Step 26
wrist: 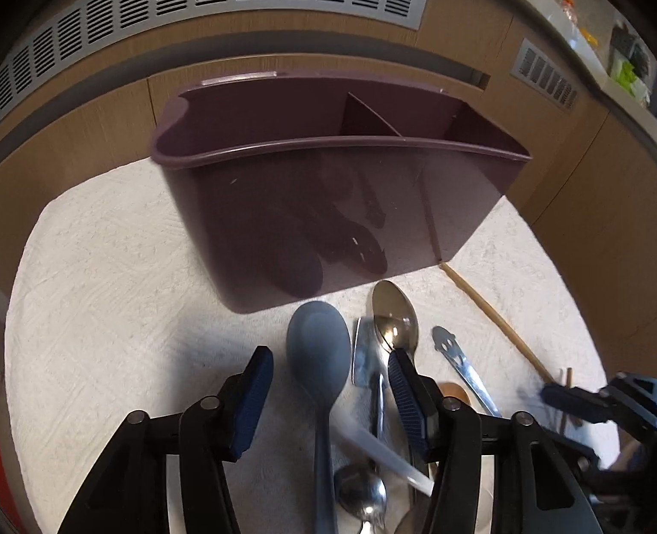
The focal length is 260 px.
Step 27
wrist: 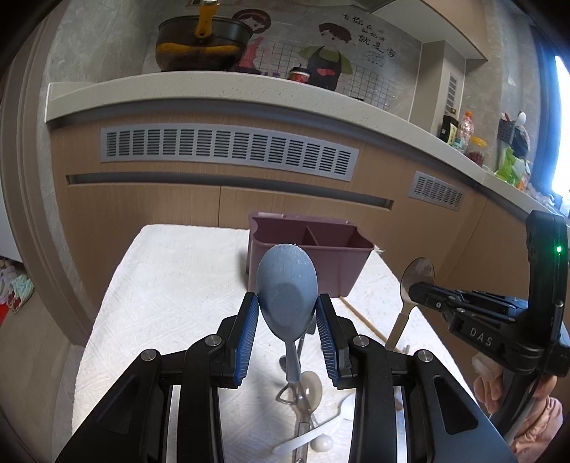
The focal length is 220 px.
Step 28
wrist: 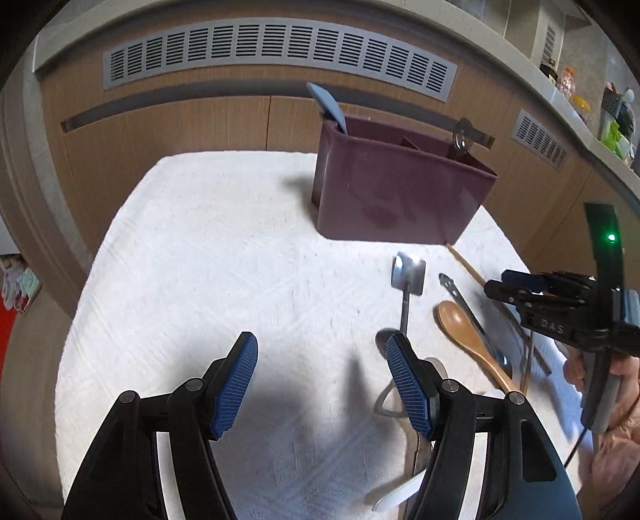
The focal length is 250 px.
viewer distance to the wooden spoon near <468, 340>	17.5 centimeters
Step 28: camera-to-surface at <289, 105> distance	31.4 centimeters
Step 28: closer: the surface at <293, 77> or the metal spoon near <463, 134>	the metal spoon near <463, 134>
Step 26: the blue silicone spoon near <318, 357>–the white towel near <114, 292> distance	14.7 centimeters
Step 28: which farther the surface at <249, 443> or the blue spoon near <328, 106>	the blue spoon near <328, 106>
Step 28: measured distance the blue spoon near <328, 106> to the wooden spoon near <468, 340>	22.9 centimeters
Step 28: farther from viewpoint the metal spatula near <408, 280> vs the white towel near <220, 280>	the metal spatula
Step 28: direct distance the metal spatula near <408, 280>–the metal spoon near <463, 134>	19.6 centimeters
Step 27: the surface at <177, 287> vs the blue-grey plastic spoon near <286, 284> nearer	the blue-grey plastic spoon near <286, 284>
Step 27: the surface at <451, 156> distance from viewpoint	45.8 centimeters
